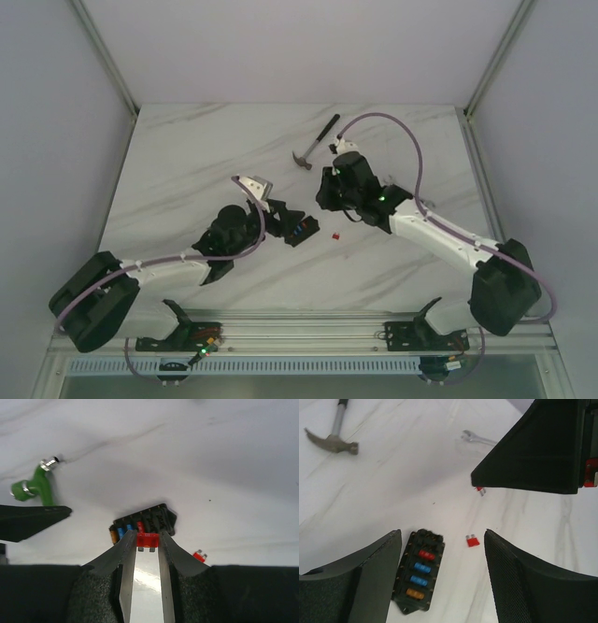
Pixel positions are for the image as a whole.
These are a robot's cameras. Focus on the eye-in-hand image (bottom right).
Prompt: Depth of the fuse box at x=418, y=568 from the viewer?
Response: 23.4 centimetres

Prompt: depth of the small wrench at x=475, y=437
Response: 46.1 centimetres

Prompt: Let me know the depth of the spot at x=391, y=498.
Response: 30.9 centimetres

